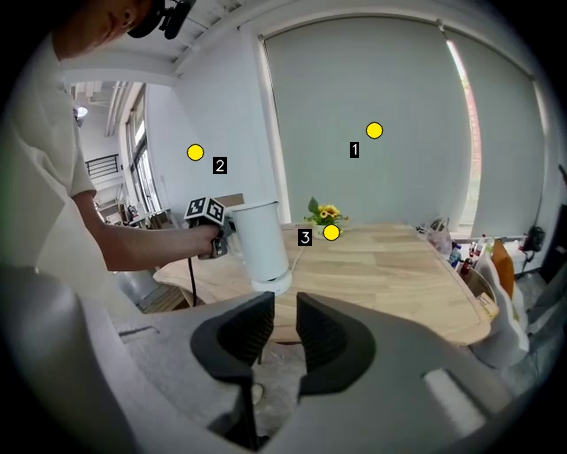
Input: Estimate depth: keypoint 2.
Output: Along the camera's viewing axis, keypoint 2 is 1213 millimeters out.
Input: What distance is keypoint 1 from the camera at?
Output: The depth of keypoint 1 is 737 millimeters.
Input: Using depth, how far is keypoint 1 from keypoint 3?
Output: Measured in 3D, the distance from keypoint 1 to keypoint 3 is 825 millimeters.
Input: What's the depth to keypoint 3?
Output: The range from the camera to keypoint 3 is 658 millimeters.
